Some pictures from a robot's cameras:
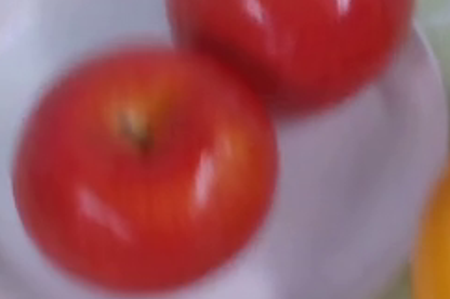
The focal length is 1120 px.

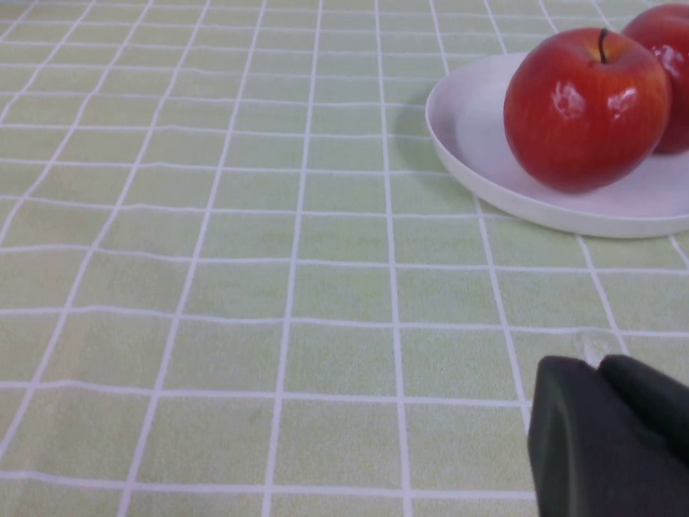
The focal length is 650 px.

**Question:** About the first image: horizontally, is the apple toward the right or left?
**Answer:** left

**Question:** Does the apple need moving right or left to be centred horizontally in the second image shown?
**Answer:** left

